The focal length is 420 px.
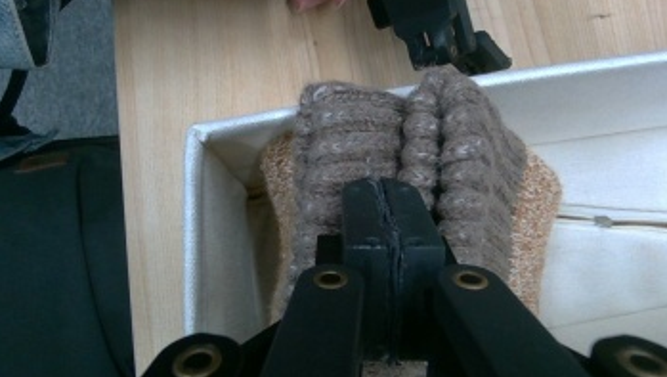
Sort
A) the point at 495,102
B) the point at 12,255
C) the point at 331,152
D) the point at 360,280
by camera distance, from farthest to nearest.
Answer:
the point at 12,255 > the point at 495,102 > the point at 331,152 > the point at 360,280

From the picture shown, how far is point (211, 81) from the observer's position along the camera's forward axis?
23.8cm

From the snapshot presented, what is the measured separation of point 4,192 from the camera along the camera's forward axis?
11.93 inches

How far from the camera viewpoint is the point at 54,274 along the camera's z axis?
27.8 centimetres

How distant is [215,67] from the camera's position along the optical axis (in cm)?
24.0

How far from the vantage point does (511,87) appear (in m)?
0.144

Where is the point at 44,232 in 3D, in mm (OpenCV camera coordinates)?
(-199, 30, 289)

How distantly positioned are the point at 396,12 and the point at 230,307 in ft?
0.480

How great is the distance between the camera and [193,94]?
0.776 ft

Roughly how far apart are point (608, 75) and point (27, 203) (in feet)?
1.168

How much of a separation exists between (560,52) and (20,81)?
16.75 inches

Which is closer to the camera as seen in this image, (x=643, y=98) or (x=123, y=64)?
(x=643, y=98)

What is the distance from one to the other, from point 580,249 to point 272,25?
0.212 m

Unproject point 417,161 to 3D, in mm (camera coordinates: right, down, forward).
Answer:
(24, -8, 119)

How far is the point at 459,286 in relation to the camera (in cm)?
6.9

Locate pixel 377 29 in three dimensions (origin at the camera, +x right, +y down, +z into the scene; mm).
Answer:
(26, -95, 247)

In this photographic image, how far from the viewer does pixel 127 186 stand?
226mm

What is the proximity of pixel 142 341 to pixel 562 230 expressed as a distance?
0.740 ft

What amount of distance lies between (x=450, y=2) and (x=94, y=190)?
28.2cm

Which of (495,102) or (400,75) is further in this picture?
(400,75)

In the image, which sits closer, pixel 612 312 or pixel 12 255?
pixel 612 312

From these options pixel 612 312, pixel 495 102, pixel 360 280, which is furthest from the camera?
pixel 612 312

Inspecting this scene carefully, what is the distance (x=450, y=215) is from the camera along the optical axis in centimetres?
10.9
